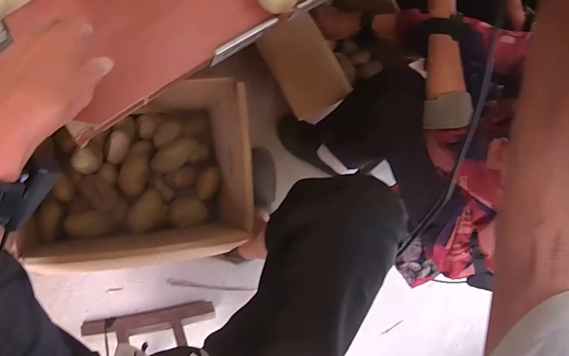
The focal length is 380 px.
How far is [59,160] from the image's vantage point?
618mm

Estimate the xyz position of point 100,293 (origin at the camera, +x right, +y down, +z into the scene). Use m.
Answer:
(-0.388, 0.263, 0.720)

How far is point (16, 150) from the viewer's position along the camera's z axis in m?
0.199

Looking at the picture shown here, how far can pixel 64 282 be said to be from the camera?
68.4 centimetres

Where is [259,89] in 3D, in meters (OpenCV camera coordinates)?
(-0.065, -0.241, 1.007)

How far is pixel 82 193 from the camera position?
64.5 cm

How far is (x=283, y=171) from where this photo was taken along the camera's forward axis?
0.886 meters

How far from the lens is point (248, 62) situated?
100.4cm

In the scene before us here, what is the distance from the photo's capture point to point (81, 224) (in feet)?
2.123

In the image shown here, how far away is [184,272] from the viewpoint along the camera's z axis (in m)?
0.820

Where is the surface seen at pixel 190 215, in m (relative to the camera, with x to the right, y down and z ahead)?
(-0.189, 0.077, 0.740)

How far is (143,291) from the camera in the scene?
76.4 cm
